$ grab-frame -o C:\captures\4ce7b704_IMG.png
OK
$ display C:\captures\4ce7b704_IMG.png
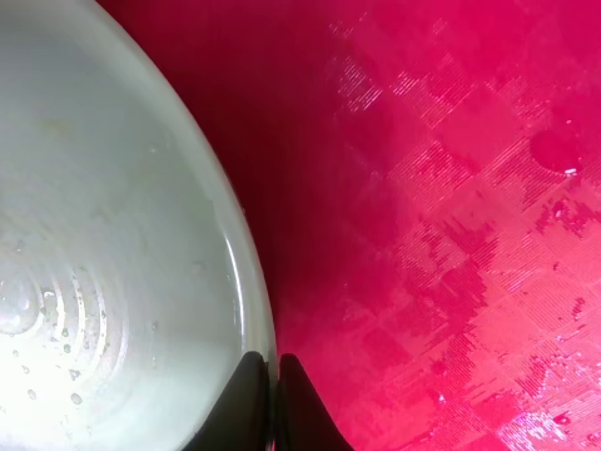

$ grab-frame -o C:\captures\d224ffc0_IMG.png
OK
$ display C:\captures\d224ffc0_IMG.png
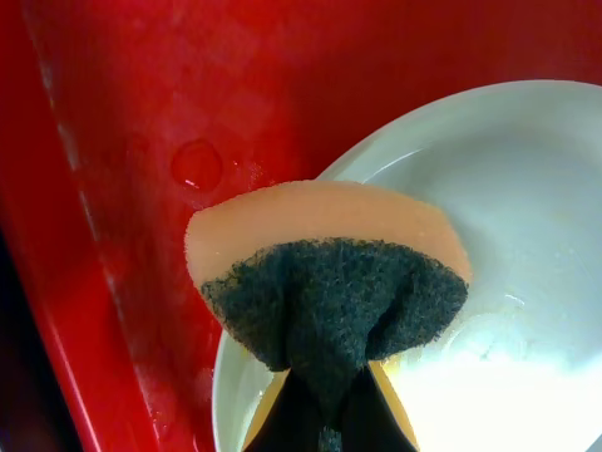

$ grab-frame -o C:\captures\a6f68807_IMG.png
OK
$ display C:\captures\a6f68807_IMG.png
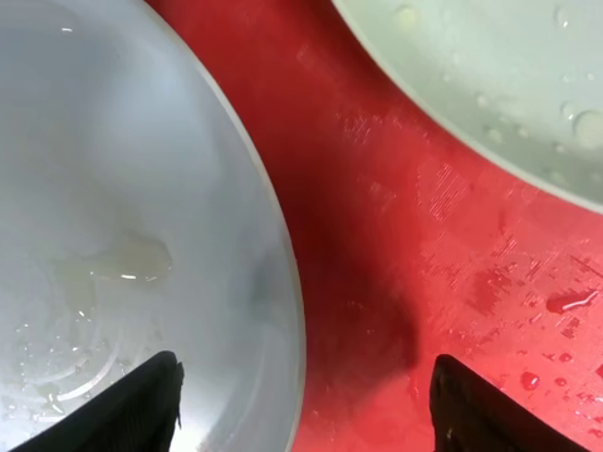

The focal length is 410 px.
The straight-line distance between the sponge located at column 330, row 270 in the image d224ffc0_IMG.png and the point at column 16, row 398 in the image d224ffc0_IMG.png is 8.3 cm.
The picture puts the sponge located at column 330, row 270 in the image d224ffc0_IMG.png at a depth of 7.2 cm.
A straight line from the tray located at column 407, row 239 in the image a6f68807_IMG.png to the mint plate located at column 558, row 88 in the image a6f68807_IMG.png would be 4.5 cm long.
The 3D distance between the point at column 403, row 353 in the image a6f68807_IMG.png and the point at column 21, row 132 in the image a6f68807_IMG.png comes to 12.0 cm.
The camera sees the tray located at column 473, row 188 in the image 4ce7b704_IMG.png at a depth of 8.9 cm.
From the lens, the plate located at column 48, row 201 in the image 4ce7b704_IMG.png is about 10.5 cm away.
